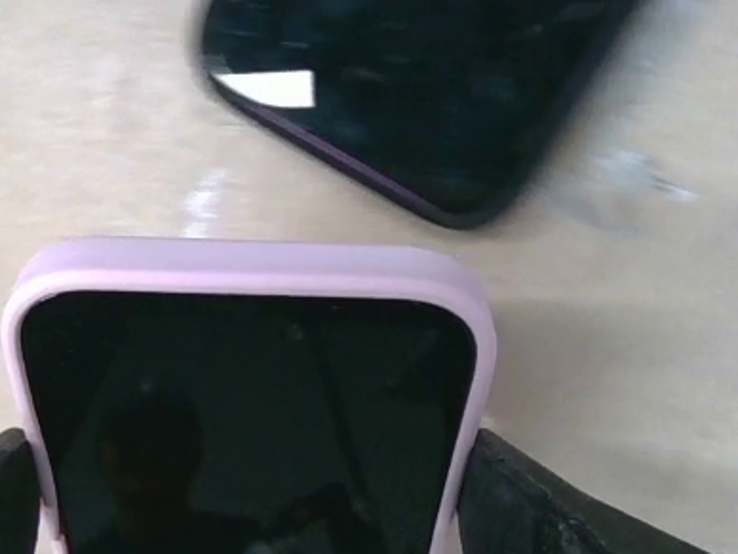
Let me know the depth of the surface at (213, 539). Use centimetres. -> ~14.1 centimetres
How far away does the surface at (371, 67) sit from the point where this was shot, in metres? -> ~0.162 metres
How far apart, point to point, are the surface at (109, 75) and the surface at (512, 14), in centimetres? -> ~8.8 centimetres
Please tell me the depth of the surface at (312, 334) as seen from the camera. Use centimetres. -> ~11.8 centimetres
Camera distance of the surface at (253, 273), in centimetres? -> ~11.4 centimetres
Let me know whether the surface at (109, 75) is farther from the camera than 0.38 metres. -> No
